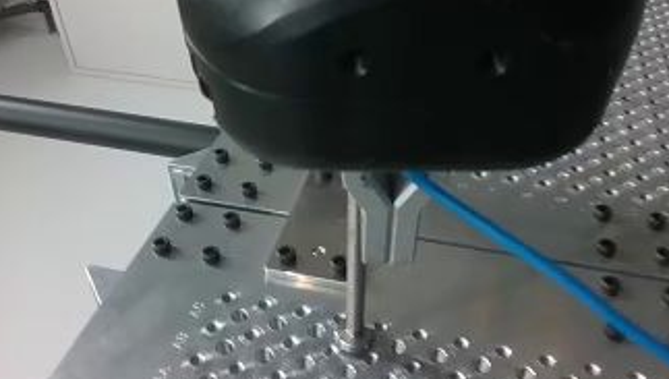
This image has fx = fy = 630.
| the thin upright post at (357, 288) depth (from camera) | 28 cm. |
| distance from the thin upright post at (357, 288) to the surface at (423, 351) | 5 cm. |
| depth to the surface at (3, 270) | 132 cm. |
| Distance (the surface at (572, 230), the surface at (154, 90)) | 164 cm. |
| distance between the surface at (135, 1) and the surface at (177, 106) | 29 cm. |
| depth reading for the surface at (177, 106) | 177 cm. |
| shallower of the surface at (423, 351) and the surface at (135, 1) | The surface at (423, 351). |
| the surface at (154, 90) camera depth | 184 cm. |
